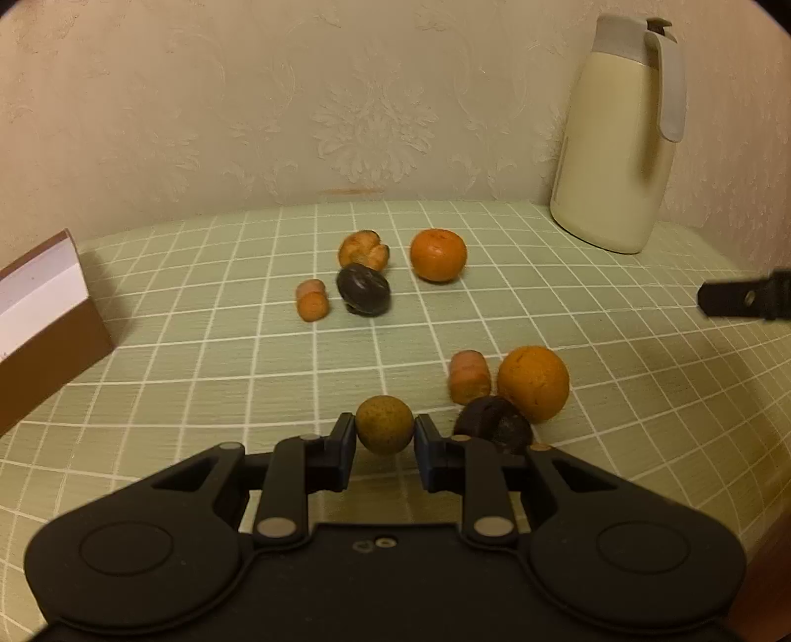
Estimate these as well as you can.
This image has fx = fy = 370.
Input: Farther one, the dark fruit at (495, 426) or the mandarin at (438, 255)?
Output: the mandarin
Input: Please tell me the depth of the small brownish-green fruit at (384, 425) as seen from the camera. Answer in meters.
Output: 0.143 meters
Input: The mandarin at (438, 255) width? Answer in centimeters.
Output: 4.3 centimeters
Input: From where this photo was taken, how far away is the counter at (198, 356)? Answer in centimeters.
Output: 21.6 centimeters
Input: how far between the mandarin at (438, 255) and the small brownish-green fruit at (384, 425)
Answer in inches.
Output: 6.2 inches
